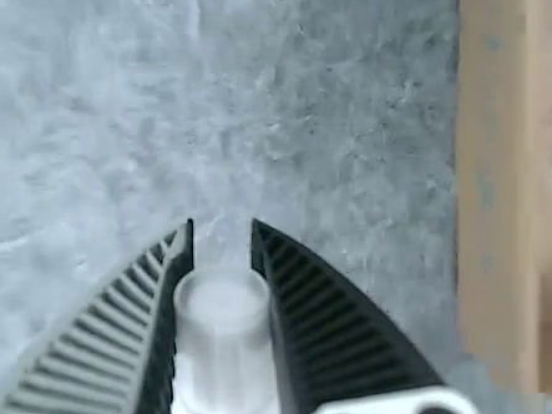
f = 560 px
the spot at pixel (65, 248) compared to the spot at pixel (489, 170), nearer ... spot at pixel (489, 170)
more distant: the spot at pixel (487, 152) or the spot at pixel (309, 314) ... spot at pixel (487, 152)
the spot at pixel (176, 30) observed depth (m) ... 0.180
